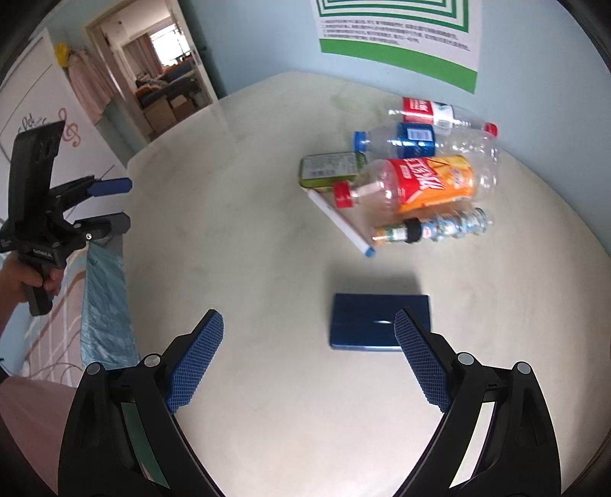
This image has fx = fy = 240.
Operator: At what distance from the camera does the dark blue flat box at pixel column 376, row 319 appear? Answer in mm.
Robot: 190 mm
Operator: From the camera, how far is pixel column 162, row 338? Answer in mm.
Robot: 236 mm
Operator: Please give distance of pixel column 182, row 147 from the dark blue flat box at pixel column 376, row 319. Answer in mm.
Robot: 579 mm
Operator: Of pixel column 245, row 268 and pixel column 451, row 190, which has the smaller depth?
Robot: pixel column 451, row 190
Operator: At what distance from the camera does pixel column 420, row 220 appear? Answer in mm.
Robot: 226 mm
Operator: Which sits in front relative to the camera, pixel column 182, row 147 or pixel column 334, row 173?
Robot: pixel column 334, row 173
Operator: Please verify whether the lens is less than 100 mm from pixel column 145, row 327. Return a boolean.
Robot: false
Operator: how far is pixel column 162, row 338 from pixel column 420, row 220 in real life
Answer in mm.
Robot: 331 mm
